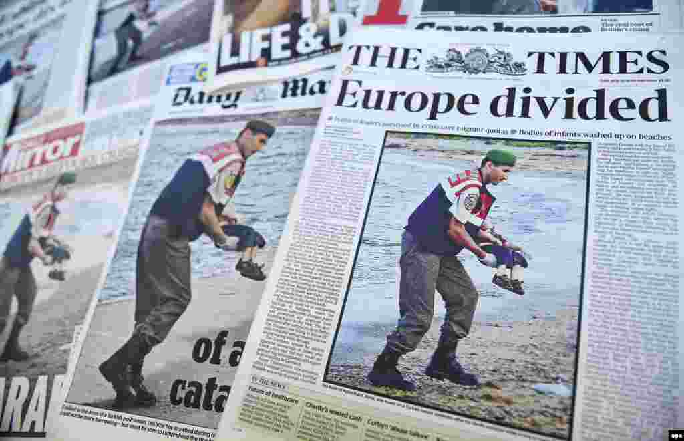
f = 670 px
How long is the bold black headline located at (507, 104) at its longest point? roughly 255 mm
